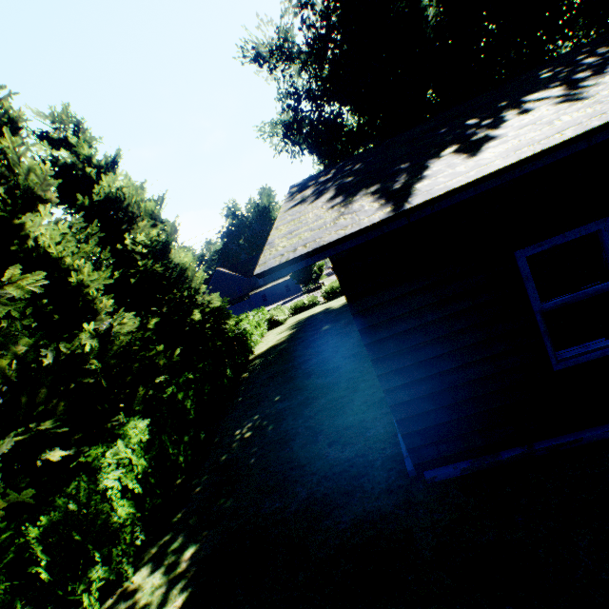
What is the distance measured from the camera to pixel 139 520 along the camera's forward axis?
5707 mm

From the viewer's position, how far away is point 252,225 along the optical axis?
78688 mm

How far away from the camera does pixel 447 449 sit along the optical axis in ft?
13.8

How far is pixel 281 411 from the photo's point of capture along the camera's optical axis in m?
8.80

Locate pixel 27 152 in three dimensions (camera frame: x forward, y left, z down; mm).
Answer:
(7797, 7102, -3886)

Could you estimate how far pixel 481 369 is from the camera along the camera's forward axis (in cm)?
397

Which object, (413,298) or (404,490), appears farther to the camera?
(404,490)

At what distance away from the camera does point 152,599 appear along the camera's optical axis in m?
4.34

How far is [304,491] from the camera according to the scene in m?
5.20

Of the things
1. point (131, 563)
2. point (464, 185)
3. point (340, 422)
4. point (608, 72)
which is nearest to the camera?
point (464, 185)

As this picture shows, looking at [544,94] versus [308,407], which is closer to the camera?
[544,94]

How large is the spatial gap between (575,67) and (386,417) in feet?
22.8

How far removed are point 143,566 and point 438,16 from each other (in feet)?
86.6

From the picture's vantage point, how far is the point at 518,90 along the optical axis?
18.1 ft

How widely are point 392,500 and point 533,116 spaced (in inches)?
200

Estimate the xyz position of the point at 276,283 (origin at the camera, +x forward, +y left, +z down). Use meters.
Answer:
(61.28, 5.65, -4.31)

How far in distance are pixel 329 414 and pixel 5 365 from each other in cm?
609

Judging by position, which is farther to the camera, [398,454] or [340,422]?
[340,422]

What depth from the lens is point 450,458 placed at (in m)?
4.22

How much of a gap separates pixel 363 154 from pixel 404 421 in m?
6.51

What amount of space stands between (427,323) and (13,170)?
1045 cm

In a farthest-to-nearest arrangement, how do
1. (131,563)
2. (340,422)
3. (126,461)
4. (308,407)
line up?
(308,407) → (340,422) → (126,461) → (131,563)

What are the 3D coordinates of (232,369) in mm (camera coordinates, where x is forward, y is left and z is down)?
(13070, 3084, 2798)
